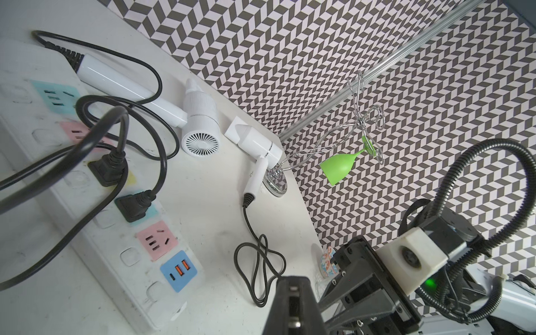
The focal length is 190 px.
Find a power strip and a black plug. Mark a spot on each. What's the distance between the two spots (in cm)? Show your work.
Power strip: at (138, 256), depth ≈ 19.8 cm
Black plug: at (133, 205), depth ≈ 20.3 cm
Offset in the image plane ≈ 5.1 cm
Depth offset = 20.3 − 19.8 = 0.5 cm
Straight-line distance = √(offset in the image plane² + depth offset²) = √(5.1² + 0.5²) = 5.1 cm
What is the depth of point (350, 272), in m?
0.202
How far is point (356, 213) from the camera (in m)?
0.800
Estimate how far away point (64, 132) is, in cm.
19.2
